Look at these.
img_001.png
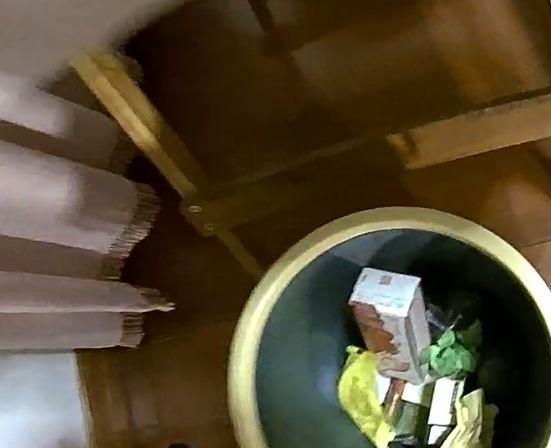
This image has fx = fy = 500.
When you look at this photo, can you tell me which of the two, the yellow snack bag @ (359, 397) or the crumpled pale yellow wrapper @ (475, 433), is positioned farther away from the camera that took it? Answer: the yellow snack bag
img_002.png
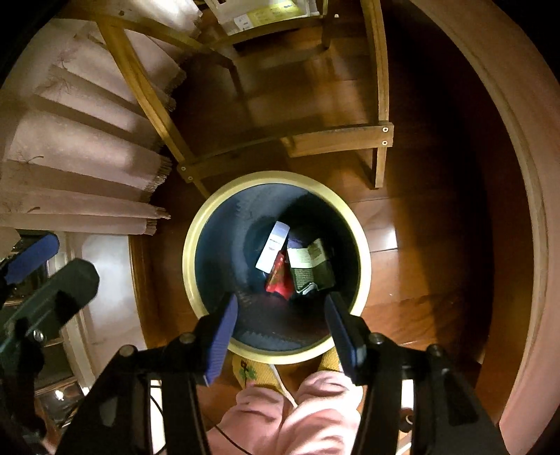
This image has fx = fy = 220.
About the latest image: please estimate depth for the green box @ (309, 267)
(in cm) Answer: 42.1 centimeters
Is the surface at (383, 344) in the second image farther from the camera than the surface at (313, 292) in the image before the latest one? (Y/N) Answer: N
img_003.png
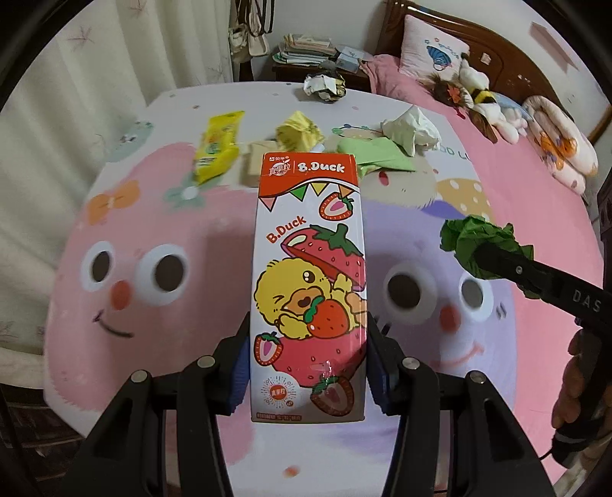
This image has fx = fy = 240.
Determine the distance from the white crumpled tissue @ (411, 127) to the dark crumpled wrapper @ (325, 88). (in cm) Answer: 15.8 centimeters
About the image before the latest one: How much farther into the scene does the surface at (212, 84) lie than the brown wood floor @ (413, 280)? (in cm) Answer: 14.7 centimeters
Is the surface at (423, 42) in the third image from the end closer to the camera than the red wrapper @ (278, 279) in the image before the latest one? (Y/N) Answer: N
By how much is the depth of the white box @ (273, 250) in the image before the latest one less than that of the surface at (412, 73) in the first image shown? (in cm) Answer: 15.4 centimeters
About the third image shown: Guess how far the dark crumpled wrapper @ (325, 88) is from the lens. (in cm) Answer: 31.6 centimeters
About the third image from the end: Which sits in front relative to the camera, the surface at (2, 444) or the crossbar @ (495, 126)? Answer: the crossbar @ (495, 126)
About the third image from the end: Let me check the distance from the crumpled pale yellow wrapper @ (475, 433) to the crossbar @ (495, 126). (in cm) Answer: 27.5 centimeters
